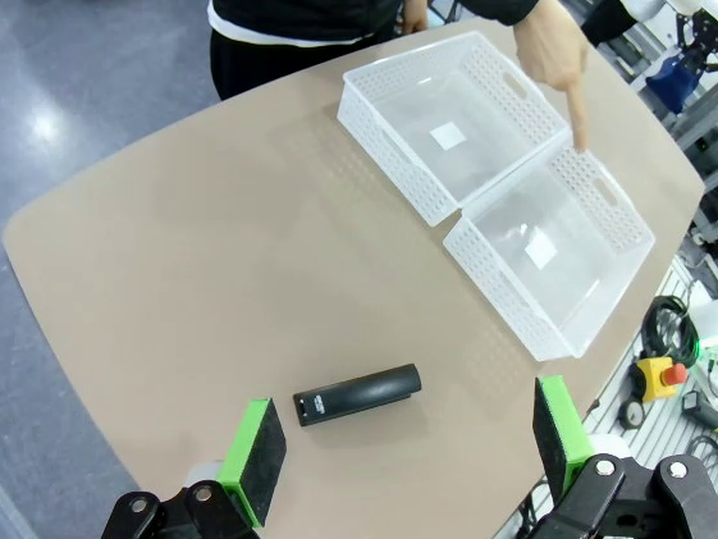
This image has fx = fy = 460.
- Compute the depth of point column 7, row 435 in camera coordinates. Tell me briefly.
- Maybe 990 millimeters.
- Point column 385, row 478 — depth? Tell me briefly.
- 433 millimeters, roughly.
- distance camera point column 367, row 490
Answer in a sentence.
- It's about 423 millimeters away.
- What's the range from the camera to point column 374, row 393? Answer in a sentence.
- It's 420 millimeters away.
